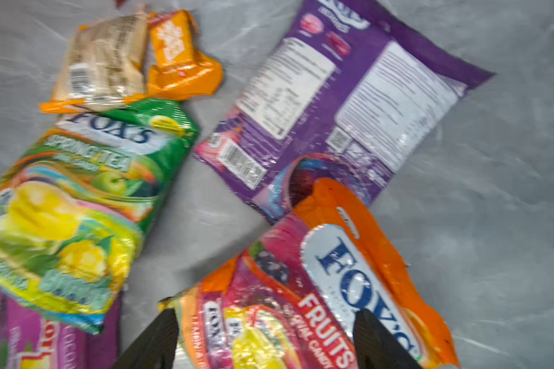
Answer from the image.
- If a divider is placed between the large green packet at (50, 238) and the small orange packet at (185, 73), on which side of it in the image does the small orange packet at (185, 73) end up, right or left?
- right
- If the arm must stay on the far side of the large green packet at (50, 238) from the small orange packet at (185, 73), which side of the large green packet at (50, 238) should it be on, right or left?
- left
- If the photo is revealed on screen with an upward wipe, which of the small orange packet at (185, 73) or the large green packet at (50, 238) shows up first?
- the large green packet
